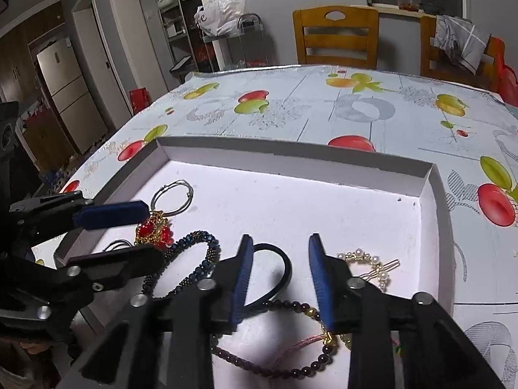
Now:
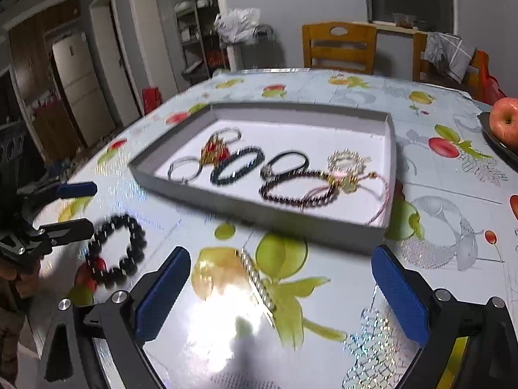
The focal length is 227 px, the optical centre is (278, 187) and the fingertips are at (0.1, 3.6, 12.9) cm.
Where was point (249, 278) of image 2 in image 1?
out of view
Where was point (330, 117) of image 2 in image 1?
[332, 167]
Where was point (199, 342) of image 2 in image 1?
out of view
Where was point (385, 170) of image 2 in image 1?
[423, 278]
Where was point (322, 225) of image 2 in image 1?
out of view
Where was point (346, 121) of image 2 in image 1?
[357, 174]
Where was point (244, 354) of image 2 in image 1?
out of view
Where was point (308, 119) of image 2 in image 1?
[296, 168]
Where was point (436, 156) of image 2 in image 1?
[490, 226]
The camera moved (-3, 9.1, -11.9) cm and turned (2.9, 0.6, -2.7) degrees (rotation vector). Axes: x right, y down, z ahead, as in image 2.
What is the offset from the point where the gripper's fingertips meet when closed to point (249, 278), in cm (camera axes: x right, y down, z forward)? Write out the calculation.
Match in image 1: out of view, so can't triangulate
Estimated depth: about 16.1 cm
Right of the camera: about -2.2 cm
Down from the camera: about 6.9 cm
From the fingertips = (right, down, depth) - fingertips = (-2.2, 6.9, 16.1) - (0.1, 3.6, 12.9) = (-2.3, 3.3, 3.2) cm
Between the fingers? no
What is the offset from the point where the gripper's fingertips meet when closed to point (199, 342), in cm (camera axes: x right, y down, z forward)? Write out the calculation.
Match in image 1: out of view, so can't triangulate
Estimated depth: about 12.3 cm
Right of the camera: about -5.5 cm
Down from the camera: about 10.7 cm
From the fingertips = (right, down, depth) - fingertips = (-5.5, 10.7, 12.3) - (0.1, 3.6, 12.9) = (-5.6, 7.1, -0.6) cm
Between the fingers? no
